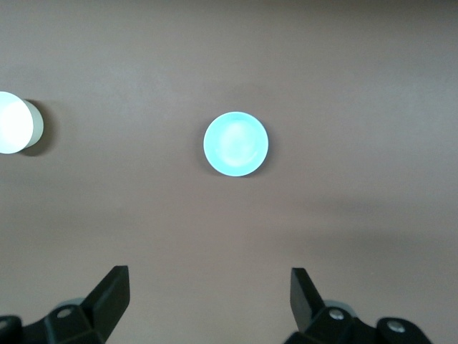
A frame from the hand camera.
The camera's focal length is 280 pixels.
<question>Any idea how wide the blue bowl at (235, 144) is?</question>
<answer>12.5 centimetres</answer>
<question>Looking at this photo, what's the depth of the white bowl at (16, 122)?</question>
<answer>55.5 centimetres</answer>
